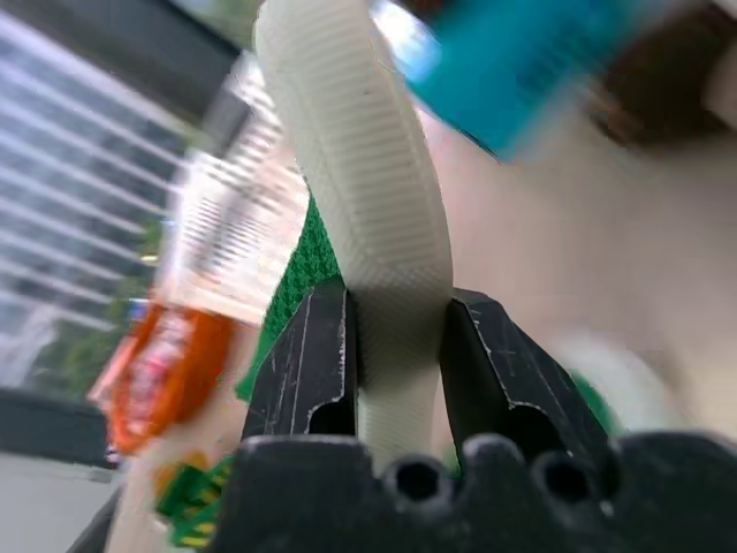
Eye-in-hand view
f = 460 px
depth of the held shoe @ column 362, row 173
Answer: approx. 7.8 cm
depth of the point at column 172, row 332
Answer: approx. 50.2 cm
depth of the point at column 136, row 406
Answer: approx. 48.0 cm
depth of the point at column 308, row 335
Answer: approx. 7.2 cm
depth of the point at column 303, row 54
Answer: approx. 7.8 cm
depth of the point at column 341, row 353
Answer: approx. 6.9 cm
